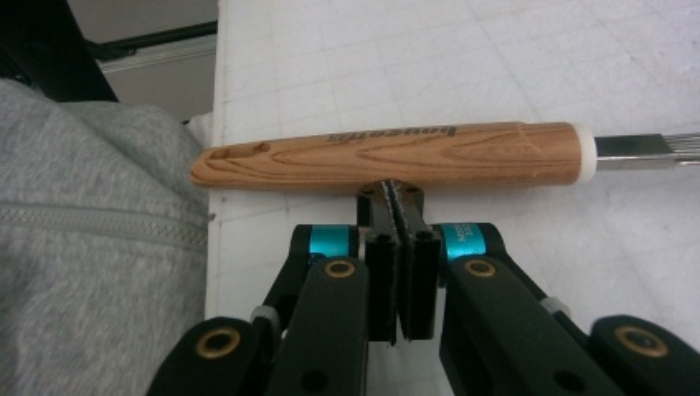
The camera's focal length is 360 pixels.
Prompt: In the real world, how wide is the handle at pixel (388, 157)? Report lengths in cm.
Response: Around 1.4 cm.

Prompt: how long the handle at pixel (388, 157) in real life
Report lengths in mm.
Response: Around 125 mm.

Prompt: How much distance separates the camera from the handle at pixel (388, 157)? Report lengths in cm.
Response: Around 9.6 cm.

